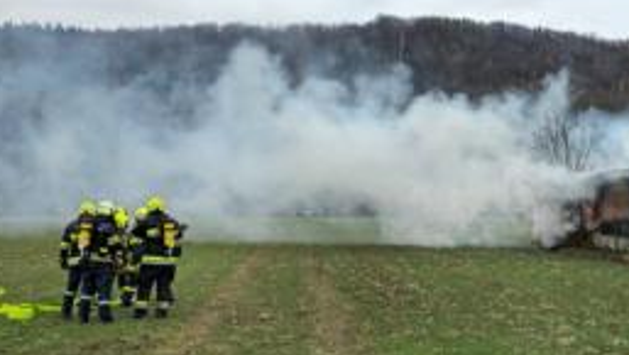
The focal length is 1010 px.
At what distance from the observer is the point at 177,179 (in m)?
56.1

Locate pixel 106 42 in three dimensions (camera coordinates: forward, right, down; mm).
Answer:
(66356, -12860, -8447)

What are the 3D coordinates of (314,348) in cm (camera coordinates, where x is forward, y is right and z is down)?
(1425, 2, 240)

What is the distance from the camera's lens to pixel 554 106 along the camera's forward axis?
193 ft

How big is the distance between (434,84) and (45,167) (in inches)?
1061

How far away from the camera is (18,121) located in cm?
6632

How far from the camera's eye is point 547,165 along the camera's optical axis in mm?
43988

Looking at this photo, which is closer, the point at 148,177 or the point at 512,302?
the point at 512,302

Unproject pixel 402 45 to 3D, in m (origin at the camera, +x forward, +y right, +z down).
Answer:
(75.85, 6.67, -9.93)

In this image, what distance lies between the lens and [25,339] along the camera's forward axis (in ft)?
52.1

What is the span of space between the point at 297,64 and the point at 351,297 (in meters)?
34.9

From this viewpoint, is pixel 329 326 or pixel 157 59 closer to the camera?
pixel 329 326

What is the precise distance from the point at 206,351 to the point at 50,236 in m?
41.6

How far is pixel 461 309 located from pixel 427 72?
195ft

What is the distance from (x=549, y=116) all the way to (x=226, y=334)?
4532cm

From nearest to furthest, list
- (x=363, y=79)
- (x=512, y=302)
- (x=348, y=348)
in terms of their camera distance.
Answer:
(x=348, y=348)
(x=512, y=302)
(x=363, y=79)

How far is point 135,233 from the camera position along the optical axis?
18577 mm

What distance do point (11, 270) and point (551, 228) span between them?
2226 centimetres

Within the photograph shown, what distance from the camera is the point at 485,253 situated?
122ft

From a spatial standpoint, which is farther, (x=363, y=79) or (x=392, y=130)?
(x=363, y=79)

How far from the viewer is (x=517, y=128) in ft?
145

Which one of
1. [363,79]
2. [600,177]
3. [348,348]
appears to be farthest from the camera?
[363,79]

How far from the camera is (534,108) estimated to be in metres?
53.5
